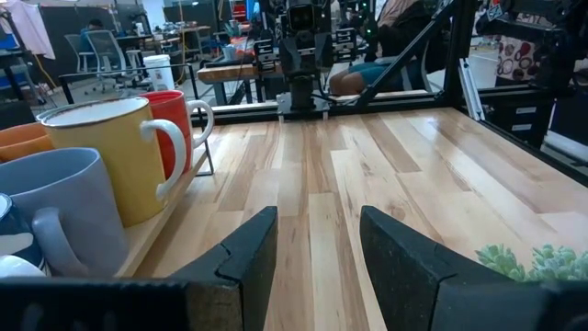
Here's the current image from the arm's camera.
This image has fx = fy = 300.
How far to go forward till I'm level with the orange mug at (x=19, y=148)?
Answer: Around 177 millimetres
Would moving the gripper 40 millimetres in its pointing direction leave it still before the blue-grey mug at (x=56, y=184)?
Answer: Yes
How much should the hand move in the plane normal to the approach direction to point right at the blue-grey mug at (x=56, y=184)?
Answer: Left 171 millimetres, down 22 millimetres
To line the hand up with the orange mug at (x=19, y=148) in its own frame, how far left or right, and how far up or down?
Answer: Left 278 millimetres, down 24 millimetres
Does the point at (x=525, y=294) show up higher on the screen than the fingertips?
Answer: No
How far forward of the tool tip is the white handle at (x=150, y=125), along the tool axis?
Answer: Around 185 millimetres
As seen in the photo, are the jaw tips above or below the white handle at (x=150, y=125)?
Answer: Below
